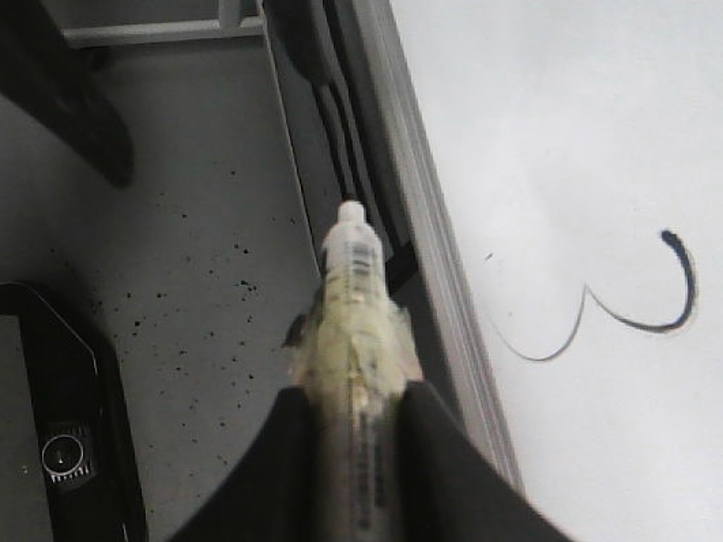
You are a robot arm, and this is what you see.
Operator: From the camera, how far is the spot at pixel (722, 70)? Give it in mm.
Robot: 228 mm from the camera.
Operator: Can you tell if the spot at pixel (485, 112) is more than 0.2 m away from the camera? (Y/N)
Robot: Y
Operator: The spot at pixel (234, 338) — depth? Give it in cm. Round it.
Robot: I'd estimate 107 cm.
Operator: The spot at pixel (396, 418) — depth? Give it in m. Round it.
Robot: About 0.11 m from the camera.
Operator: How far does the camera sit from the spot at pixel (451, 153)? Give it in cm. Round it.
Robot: I'd estimate 30 cm.
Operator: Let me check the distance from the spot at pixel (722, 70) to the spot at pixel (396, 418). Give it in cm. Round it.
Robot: That's roughly 19 cm.
